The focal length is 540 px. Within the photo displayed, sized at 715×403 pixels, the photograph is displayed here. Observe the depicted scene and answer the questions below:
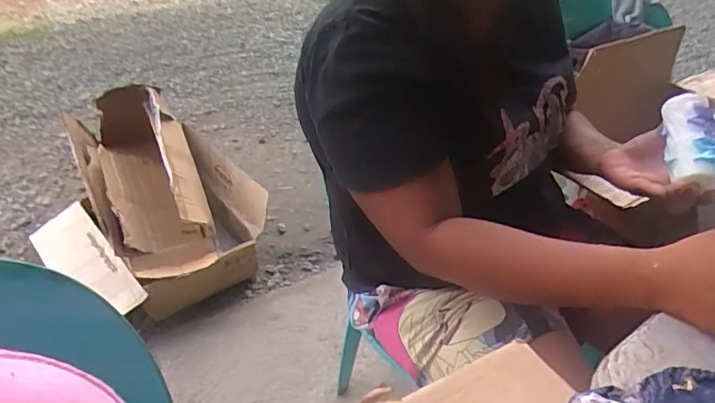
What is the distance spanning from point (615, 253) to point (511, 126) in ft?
0.713

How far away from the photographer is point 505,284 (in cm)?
54.1

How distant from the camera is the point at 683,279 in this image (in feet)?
1.404

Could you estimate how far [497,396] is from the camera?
1.411 ft

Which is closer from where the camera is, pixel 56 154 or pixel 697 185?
pixel 697 185

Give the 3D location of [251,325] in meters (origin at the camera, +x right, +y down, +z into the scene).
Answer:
(-0.290, 0.338, 1.465)

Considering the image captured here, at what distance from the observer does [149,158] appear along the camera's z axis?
1.783 m

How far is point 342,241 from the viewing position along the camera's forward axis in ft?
2.643

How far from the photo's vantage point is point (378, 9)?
2.103 ft

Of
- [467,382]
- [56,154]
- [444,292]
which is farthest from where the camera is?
[56,154]

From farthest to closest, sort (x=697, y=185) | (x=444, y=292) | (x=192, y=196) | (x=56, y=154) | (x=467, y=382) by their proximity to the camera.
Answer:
(x=56, y=154) → (x=192, y=196) → (x=444, y=292) → (x=697, y=185) → (x=467, y=382)

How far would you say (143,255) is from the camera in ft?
4.712

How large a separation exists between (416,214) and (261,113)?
228.7cm

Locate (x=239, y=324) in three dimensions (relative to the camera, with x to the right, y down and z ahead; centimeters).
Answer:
(-32.2, 33.5, 147.4)

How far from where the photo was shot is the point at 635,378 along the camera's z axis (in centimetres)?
41.5

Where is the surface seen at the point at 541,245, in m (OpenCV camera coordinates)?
(0.174, 0.042, 0.510)

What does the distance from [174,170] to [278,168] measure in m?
0.654

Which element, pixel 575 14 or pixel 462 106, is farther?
pixel 575 14

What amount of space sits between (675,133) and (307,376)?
992 millimetres

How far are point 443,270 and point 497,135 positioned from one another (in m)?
0.176

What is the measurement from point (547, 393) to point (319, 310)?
110.8 cm

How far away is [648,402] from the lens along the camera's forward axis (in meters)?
0.384

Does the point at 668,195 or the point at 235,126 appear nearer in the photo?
the point at 668,195
